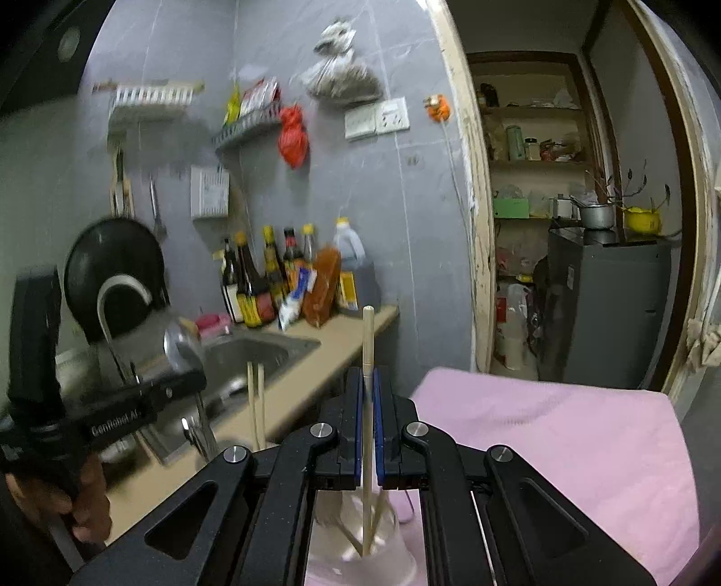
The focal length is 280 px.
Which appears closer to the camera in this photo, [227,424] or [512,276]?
[227,424]

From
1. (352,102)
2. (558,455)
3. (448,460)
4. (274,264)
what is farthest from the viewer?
(274,264)

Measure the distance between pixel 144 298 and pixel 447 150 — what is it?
707 mm

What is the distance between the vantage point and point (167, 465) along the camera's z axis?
267 mm

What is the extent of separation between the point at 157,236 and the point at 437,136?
0.77 meters

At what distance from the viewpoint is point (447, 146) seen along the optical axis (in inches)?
20.86

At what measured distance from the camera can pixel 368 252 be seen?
0.72m

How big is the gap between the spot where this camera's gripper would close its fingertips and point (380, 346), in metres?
0.69

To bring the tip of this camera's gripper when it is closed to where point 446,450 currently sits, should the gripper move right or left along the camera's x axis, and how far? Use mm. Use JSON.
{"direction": "right", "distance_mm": 22}

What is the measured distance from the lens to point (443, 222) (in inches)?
23.74

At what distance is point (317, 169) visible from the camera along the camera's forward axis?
69.7 centimetres

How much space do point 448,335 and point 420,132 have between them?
1.670 feet

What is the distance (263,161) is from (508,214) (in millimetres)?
1382

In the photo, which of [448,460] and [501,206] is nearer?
[448,460]

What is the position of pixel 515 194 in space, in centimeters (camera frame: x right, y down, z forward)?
(99.1, -70.6, 149.5)

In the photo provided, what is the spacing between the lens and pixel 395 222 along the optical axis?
65.7 centimetres

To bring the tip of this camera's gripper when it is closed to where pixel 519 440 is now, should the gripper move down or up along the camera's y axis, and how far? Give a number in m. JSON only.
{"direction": "down", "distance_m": 0.127}

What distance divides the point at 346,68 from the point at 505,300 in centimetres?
134.8

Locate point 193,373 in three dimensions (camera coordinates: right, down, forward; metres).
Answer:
(-0.125, 0.051, 0.173)

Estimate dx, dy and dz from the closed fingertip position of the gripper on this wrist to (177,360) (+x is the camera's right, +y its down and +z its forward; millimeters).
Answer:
(-138, 5, 40)

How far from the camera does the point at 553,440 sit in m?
0.25

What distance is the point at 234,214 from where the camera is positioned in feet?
2.72

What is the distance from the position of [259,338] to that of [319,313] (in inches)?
6.54

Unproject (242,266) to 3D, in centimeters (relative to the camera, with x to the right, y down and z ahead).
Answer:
(-31.4, -10.0, 67.6)

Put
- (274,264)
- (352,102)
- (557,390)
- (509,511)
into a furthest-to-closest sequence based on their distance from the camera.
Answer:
(274,264), (352,102), (557,390), (509,511)

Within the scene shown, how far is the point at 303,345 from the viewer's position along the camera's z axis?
1.921ft

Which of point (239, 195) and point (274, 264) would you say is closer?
point (274, 264)
